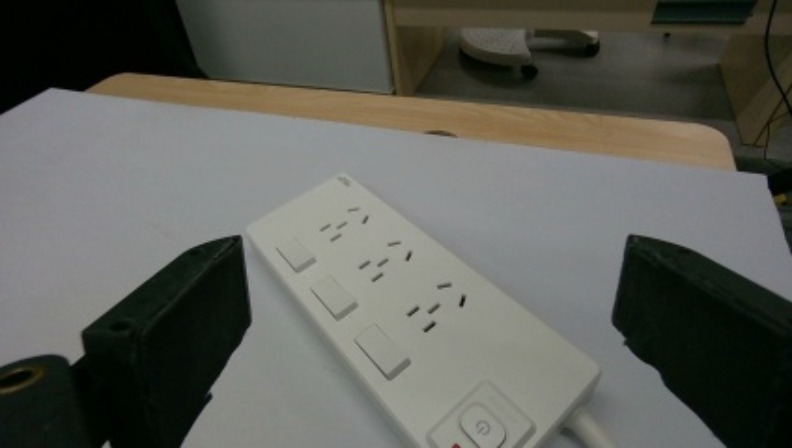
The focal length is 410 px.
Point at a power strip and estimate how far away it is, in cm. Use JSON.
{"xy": [473, 378], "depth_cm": 18.4}
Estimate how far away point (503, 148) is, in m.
0.344
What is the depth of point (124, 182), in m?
0.377
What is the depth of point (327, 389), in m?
0.214
